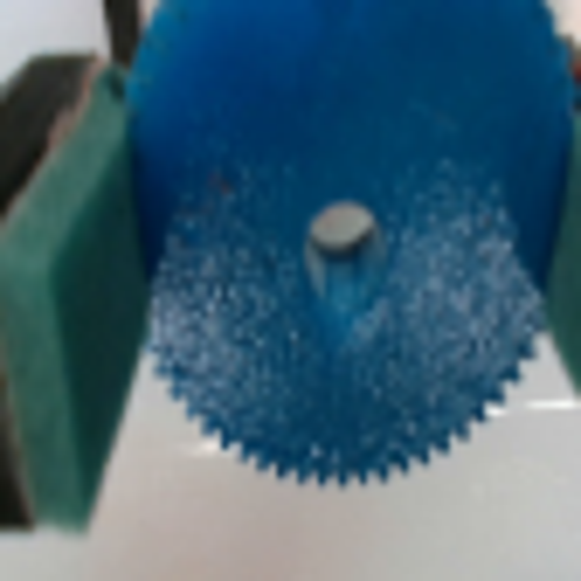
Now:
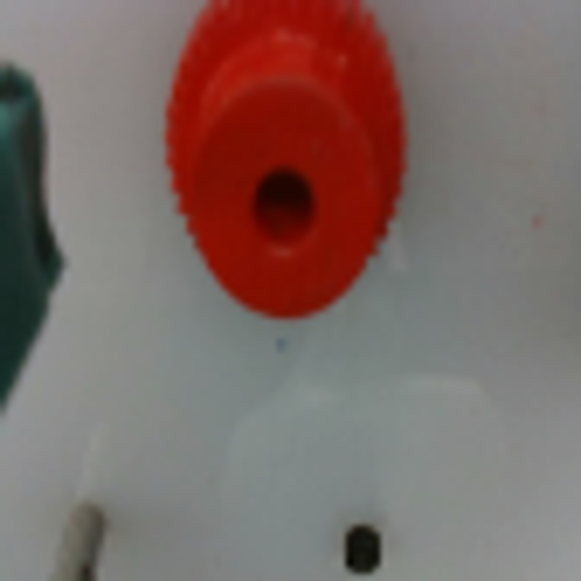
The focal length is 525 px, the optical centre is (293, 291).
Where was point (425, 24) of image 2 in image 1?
out of view
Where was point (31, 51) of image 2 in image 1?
out of view
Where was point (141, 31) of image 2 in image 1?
out of view
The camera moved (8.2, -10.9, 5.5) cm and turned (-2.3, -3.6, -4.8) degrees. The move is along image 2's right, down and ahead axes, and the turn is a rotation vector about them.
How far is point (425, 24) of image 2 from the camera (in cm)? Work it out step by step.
Same point in image 1: out of view, so can't triangulate
Depth ≈ 20.7 cm
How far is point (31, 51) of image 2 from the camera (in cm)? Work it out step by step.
Same point in image 1: out of view, so can't triangulate
Depth ≈ 21.7 cm
